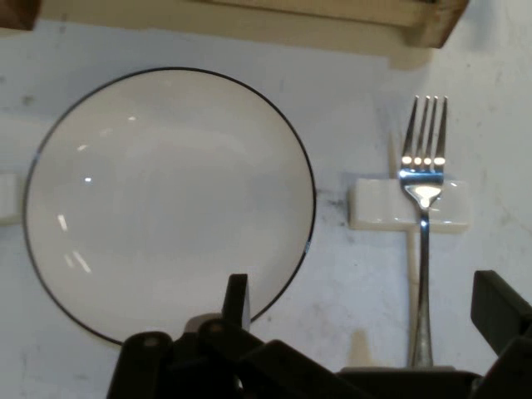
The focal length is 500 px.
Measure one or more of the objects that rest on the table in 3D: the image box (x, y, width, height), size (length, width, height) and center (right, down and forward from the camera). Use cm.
white plate: [24, 69, 291, 273], [17.6, 16.6, 3.2], [-6.0, -0.2, 33.1] cm

